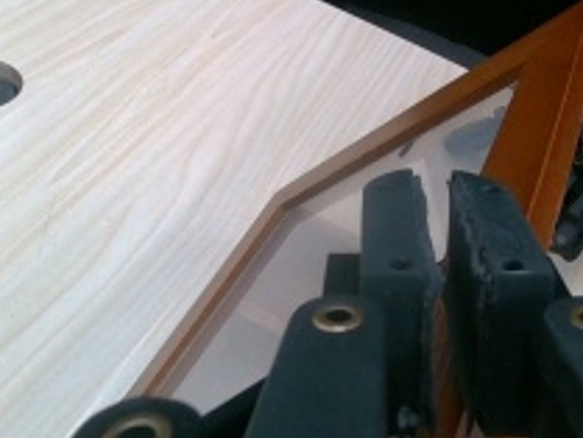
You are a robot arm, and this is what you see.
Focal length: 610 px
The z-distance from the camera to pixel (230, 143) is 0.430 m.
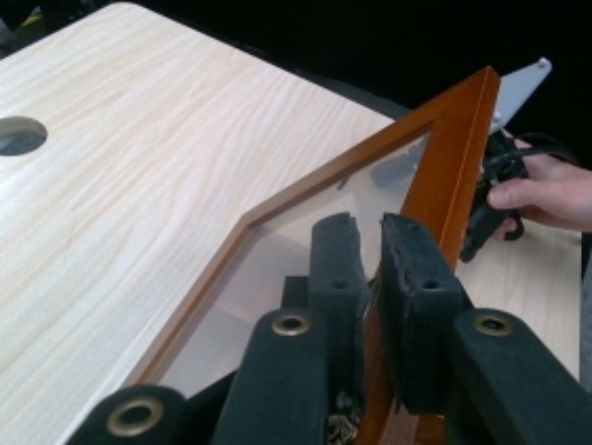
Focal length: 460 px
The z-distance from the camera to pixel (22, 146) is 0.414 m.
